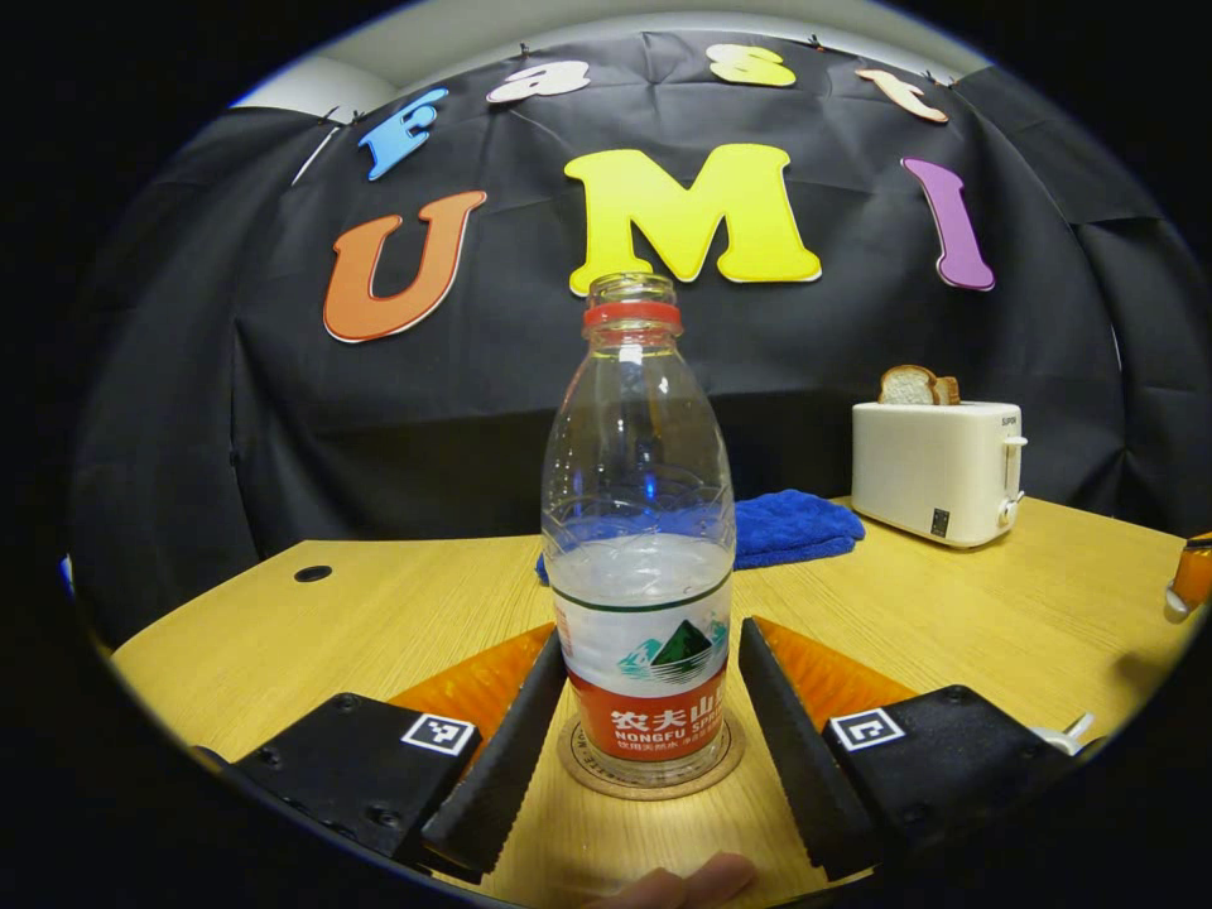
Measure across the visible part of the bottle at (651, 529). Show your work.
Real size ≈ 5.2 cm
Edges: (542, 529), (734, 529)
Size in the image = 734 - 542 = 192 px
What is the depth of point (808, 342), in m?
0.465
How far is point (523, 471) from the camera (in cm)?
46.6
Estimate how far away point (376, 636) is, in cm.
21.6
